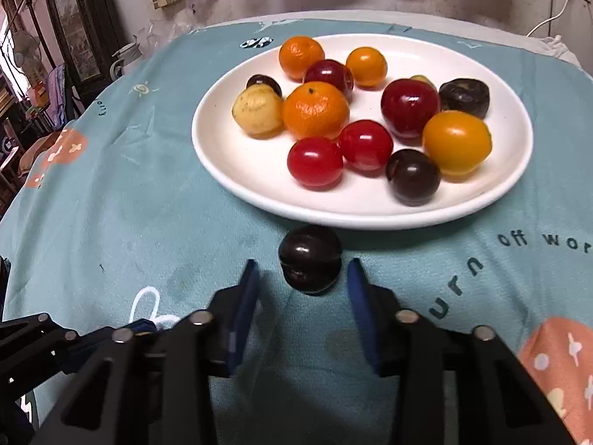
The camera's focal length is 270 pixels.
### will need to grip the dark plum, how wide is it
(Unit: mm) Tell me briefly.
The span of the dark plum from edge to edge is 27 millimetres.

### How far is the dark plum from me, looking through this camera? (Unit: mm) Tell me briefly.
The distance between the lens and the dark plum is 108 millimetres.

